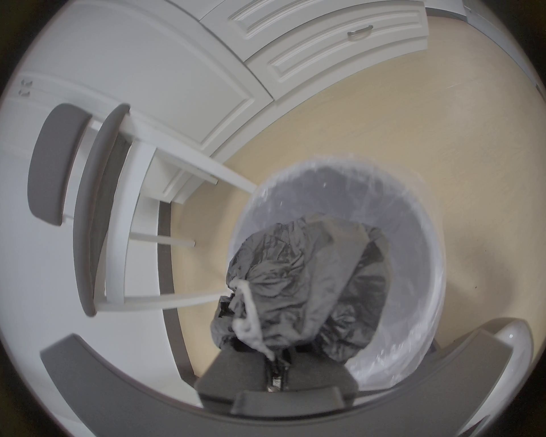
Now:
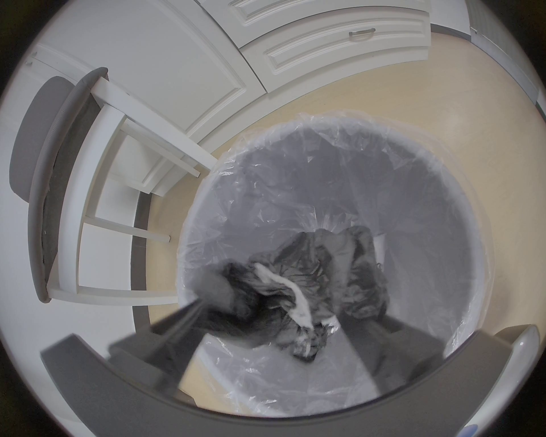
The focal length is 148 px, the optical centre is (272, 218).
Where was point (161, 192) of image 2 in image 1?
[180, 199]
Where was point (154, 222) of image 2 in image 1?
[176, 228]
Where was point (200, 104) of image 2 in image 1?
[212, 117]
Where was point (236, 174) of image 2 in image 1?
[267, 201]
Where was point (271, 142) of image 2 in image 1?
[292, 177]
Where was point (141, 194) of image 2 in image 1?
[161, 203]
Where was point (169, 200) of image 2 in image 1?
[190, 207]
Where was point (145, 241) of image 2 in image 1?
[170, 247]
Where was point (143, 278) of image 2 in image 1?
[170, 281]
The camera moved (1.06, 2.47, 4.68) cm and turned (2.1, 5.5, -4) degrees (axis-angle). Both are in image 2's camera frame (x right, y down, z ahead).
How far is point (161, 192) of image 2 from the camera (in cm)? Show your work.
In image 1: (180, 199)
Lens distortion: too large to triangulate
Depth by eye ≈ 72.8 cm
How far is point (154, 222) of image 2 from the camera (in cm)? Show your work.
In image 1: (176, 228)
Lens distortion: too large to triangulate
Depth by eye ≈ 73.9 cm
